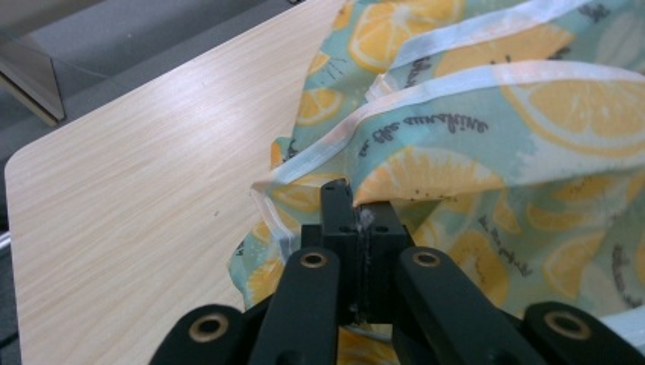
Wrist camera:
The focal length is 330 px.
[request] Work out whether the surface at (183,117) or the surface at (382,193) is the more distant one.
[reply] Probably the surface at (183,117).
[request] Estimate how far from the lens the surface at (235,50) is. Answer in inches.
[reply] It's roughly 14.6 in from the lens.
[request] Depth of the surface at (116,245) from the viewer in inches?
[reply] Around 10.1 in.
[request] Compute the depth of the surface at (347,92) in camera coordinates. Answer in inches.
[reply] That's 6.9 in.
[request] the surface at (160,210) vs the surface at (230,37), which is further away
[reply] That would be the surface at (230,37).
